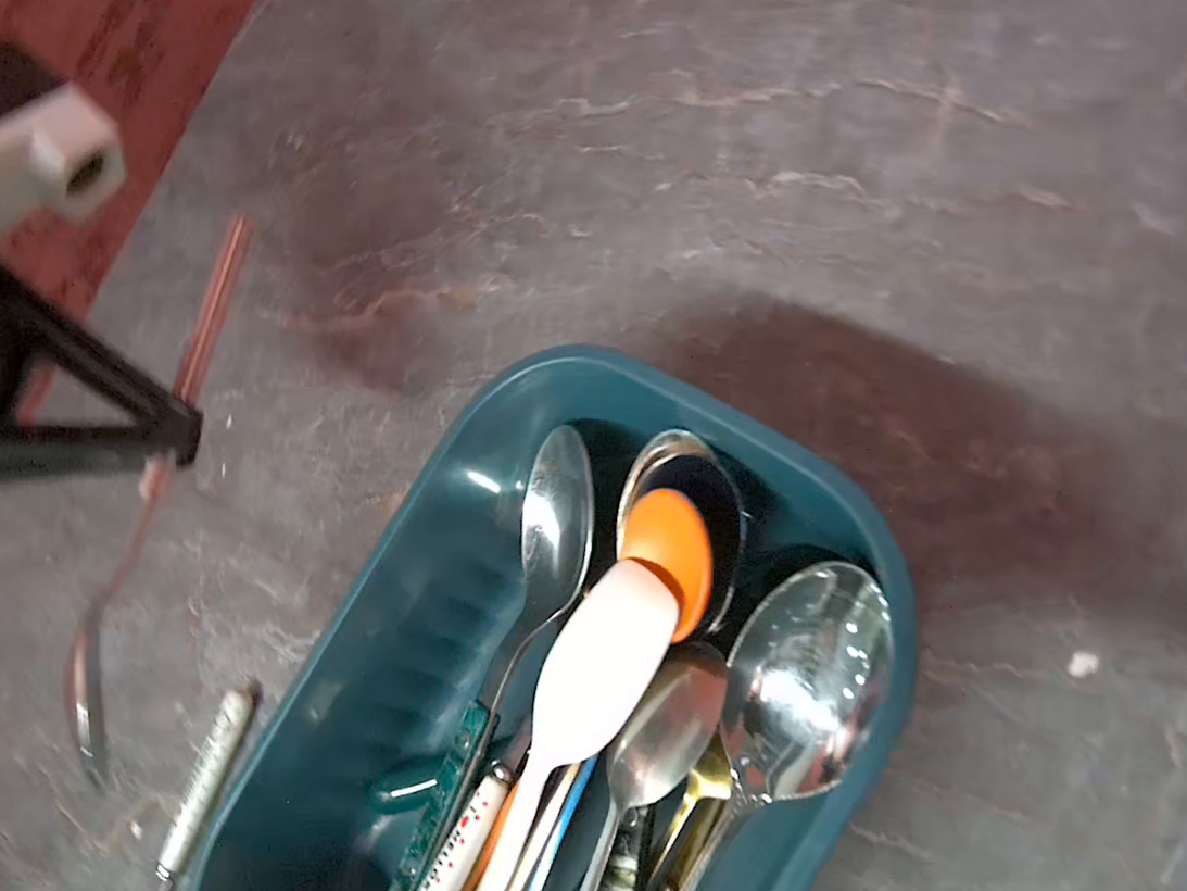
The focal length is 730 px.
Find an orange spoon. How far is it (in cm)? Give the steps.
Position in the image: (663, 526)
Opposite edges: (639, 499), (706, 608)
Size in the image = √((706 − 639)² + (608 − 499)²) = 128 px
Physical size ≈ 3.8 cm
Depth = focal length × physical size / size in the image = 730 × 3.8 / 128 = 21.7 cm
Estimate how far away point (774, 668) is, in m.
0.20
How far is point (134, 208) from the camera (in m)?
0.61
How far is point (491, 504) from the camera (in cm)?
26.9
